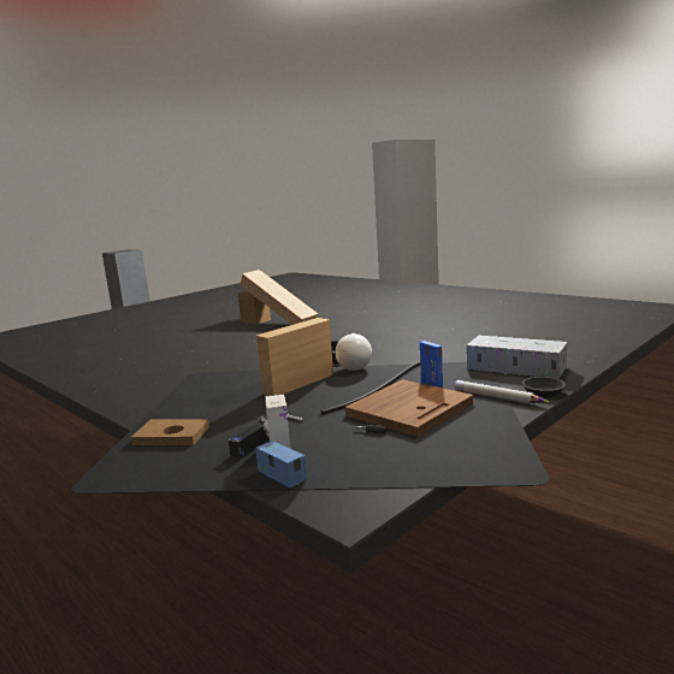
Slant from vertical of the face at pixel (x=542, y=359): 0°
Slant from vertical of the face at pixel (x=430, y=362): 0°
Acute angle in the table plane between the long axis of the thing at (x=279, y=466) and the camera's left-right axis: 47°
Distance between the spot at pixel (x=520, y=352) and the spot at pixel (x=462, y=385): 0.131 m
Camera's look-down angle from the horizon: 15°
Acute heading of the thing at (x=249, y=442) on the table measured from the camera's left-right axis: 59°
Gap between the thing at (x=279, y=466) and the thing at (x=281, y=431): 0.030 m
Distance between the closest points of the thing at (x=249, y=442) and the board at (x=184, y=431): 0.071 m
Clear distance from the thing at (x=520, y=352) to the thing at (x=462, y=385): 0.095 m
